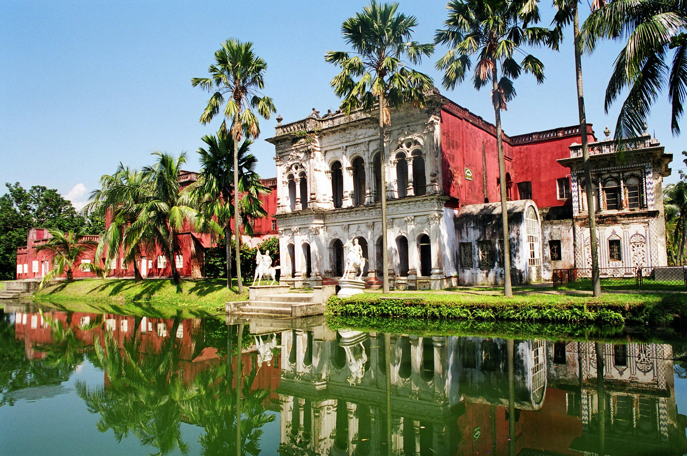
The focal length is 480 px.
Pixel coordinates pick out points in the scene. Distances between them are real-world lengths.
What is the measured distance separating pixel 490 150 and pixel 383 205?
1209cm

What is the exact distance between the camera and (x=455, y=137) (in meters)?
24.8

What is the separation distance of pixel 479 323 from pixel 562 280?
26.4 ft

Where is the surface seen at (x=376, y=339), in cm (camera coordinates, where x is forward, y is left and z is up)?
(1279, -89, -299)

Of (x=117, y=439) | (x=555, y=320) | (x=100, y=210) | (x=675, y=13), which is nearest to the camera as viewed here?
(x=117, y=439)

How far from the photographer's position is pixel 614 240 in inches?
918

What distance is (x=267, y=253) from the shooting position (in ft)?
78.8

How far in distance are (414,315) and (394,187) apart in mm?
10180

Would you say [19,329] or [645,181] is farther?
[645,181]

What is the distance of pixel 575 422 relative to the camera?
248 inches

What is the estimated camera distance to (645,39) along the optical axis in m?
10.7

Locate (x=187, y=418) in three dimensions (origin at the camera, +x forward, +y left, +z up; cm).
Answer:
(725, 237, -290)

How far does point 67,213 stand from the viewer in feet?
183

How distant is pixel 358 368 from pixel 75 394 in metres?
5.25

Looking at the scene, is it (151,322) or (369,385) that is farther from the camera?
(151,322)

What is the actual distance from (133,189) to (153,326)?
13.4m

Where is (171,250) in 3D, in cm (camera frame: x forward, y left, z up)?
(2783, 1007, -132)

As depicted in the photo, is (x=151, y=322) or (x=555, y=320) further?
(x=151, y=322)

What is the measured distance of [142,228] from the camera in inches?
1035

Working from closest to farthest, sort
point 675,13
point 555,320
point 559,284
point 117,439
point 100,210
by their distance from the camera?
point 117,439
point 675,13
point 555,320
point 559,284
point 100,210

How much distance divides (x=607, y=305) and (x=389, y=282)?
12.5 metres

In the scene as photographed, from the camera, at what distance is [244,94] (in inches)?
885

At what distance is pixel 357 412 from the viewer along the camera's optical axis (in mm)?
7156
